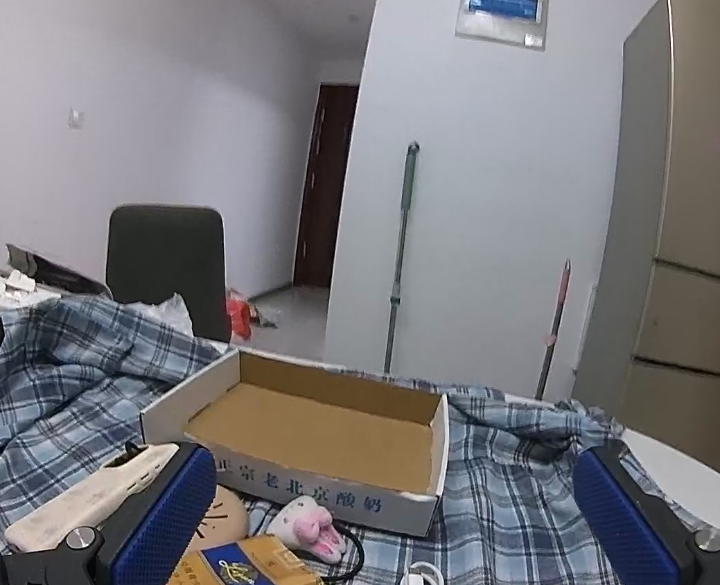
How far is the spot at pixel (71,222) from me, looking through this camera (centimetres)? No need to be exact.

165 cm.

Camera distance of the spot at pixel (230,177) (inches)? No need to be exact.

118 in.

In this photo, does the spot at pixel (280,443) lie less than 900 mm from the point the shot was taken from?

Yes.

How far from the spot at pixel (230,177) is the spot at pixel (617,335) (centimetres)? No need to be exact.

276 cm.

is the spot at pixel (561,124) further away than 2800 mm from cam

No.

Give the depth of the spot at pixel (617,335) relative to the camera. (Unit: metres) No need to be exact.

1.05 m.

